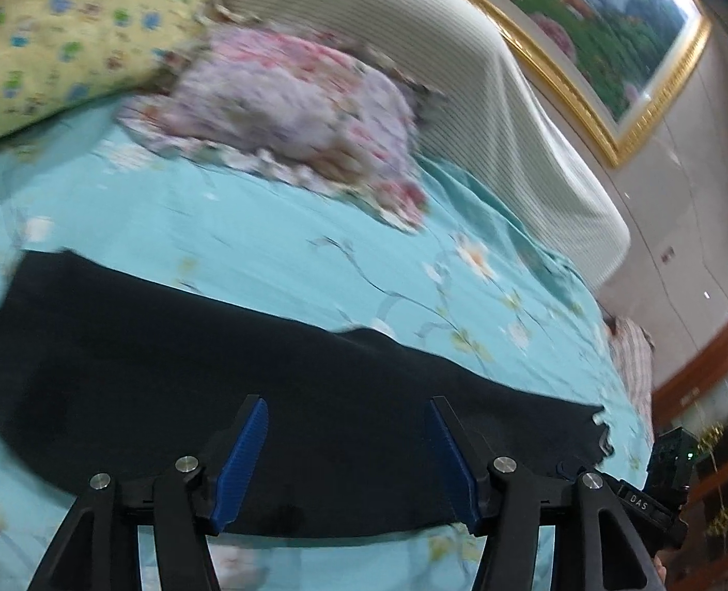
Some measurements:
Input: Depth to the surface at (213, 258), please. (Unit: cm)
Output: ~24.4 centimeters
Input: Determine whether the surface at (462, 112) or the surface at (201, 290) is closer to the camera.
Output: the surface at (201, 290)
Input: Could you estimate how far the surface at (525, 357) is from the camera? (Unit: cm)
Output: ~43.9 centimeters
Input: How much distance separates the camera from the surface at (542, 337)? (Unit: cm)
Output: ~50.9 centimeters
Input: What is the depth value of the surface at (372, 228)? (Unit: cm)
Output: ~41.4 centimeters
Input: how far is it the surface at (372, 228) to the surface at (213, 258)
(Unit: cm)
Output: ~22.4 centimeters
